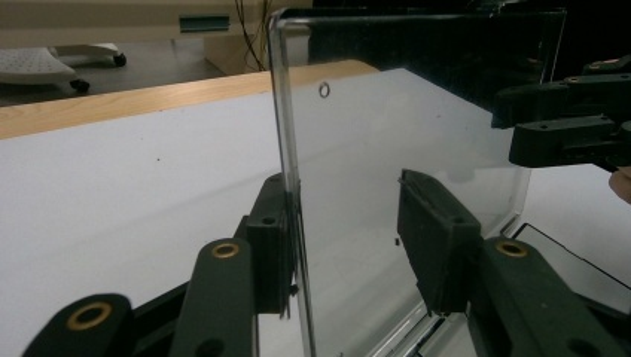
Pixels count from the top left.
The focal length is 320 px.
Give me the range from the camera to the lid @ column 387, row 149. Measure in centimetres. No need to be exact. about 11 centimetres
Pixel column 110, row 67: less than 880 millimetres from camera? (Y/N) N
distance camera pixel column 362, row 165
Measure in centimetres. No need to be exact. about 10 centimetres
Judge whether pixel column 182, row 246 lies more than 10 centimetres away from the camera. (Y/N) Y
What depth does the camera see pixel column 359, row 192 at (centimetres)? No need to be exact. about 11 centimetres
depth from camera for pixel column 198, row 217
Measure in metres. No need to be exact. about 0.23 metres
